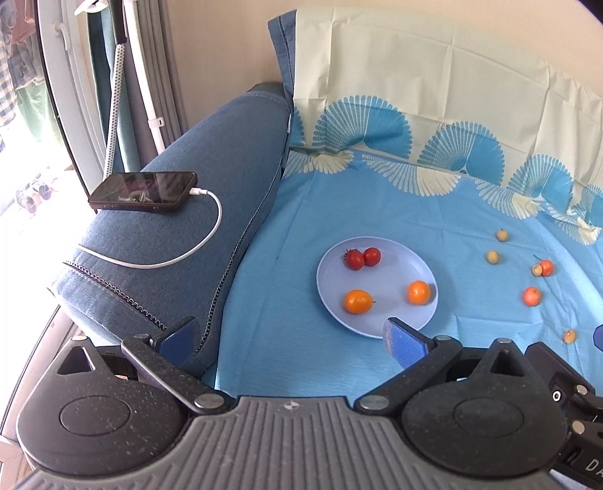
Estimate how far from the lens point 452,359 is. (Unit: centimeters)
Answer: Its depth is about 7.7 cm.
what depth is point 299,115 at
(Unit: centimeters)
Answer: 65.2 cm, roughly.
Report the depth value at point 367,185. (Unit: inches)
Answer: Its depth is about 24.7 in.
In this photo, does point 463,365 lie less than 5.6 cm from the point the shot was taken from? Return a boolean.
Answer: false
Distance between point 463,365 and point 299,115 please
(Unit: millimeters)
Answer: ~693 mm
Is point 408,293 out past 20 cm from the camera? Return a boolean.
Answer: true
